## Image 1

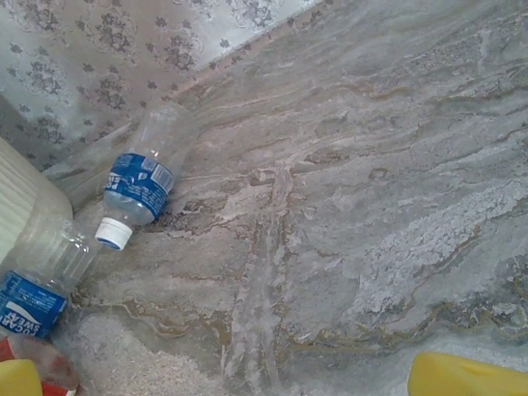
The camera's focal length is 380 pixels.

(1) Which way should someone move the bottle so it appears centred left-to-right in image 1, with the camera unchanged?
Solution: right
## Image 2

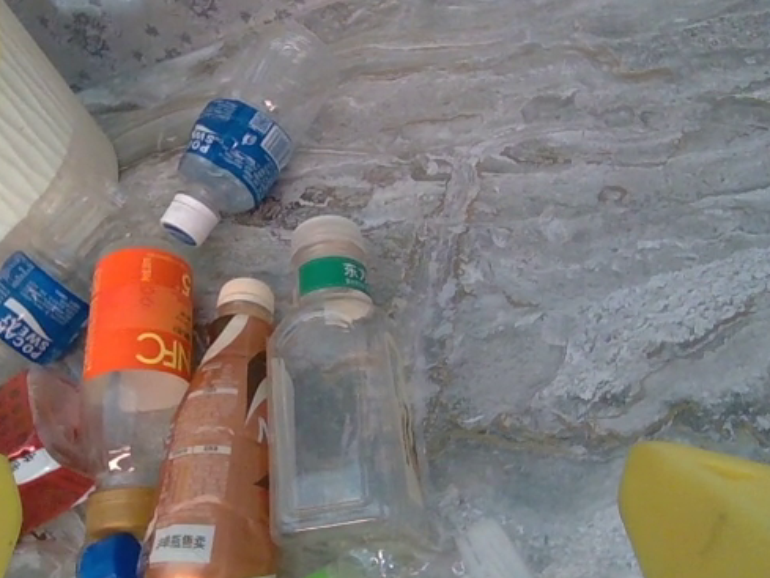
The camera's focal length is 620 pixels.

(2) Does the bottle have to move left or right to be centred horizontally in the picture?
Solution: right
